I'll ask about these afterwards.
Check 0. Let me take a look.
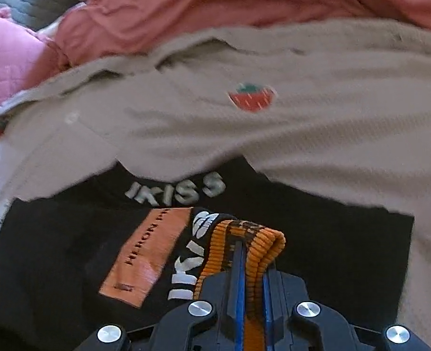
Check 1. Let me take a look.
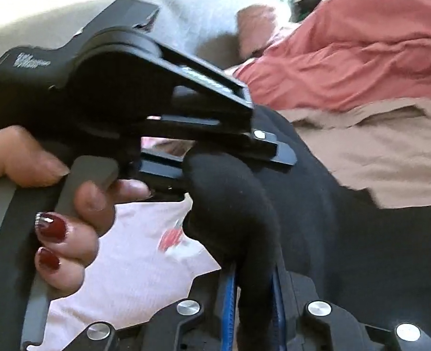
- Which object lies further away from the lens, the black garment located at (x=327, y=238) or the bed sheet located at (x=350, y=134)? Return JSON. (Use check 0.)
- {"answer": "bed sheet"}
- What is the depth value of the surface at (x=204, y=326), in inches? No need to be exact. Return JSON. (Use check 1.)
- {"answer_in": 3}
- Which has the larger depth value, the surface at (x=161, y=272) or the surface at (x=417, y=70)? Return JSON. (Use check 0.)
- {"answer": "surface at (x=417, y=70)"}
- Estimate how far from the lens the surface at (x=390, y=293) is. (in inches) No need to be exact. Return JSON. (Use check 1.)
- {"answer_in": 7}
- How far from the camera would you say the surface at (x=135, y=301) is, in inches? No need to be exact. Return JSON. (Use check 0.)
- {"answer_in": 6}
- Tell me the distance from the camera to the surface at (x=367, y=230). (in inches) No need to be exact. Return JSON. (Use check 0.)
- {"answer_in": 7}
